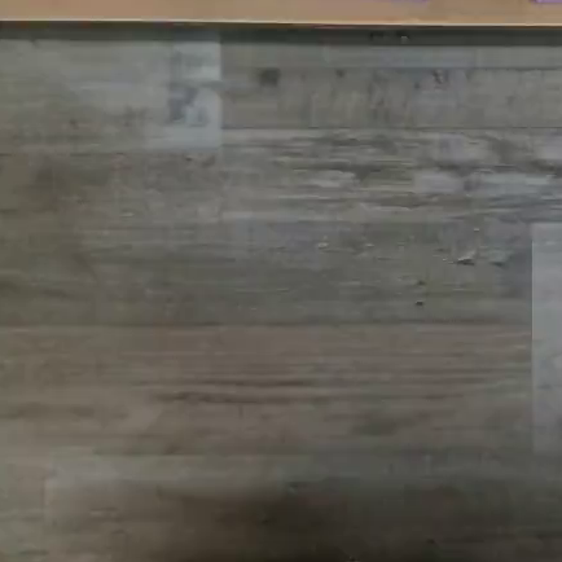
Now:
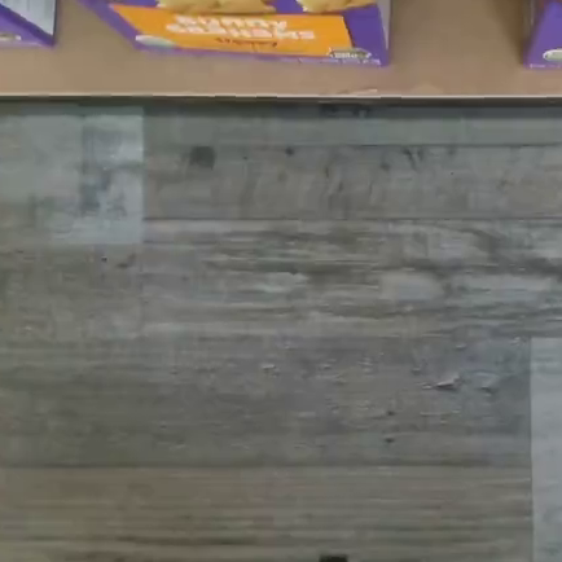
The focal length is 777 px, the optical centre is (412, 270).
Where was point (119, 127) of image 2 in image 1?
[201, 52]
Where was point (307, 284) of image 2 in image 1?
[354, 180]
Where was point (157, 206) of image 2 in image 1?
[232, 117]
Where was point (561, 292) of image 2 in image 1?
[556, 186]
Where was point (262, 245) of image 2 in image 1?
[317, 148]
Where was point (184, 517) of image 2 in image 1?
[258, 364]
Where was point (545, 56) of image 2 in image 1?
out of view
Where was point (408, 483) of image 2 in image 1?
[435, 337]
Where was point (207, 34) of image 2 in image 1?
out of view
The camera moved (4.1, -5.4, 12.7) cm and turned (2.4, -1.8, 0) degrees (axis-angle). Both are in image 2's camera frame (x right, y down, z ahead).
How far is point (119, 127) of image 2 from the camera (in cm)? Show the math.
Match in image 1: (201, 52)
Lens distortion: small
With the camera's turn undone = (201, 52) rotated by (-2.4, 1.8, 0) degrees = (229, 88)
Disparity in x = 229 - 119 = 110 px
Pixels from centre = 229 - 412 = -183 px
Depth = (focal length * move right - pixels from centre * move ahead) / disparity = (777 * 4.1 - (-183) * 12.7) / 110 = (3185.7 - (-2324.1)) / 110 = 5509.8 / 110 = 50.1 cm
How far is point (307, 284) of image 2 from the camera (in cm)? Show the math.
Match in image 1: (354, 180)
Lens distortion: small
With the camera's turn undone = (354, 180) rotated by (-2.4, 1.8, 0) degrees = (379, 213)
Disparity in x = 379 - 307 = 72 px
Pixels from centre = 379 - 412 = -33 px
Depth = (focal length * move right - pixels from centre * move ahead) / disparity = (777 * 4.1 - (-33) * 12.7) / 72 = (3185.7 - (-419.1)) / 72 = 3604.8 / 72 = 50.1 cm
